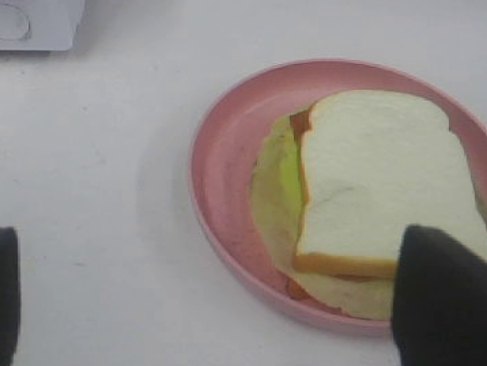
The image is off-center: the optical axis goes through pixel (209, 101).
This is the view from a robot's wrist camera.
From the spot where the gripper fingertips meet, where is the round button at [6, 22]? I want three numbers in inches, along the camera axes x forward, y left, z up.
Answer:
(15.3, 6.0, 3.5)
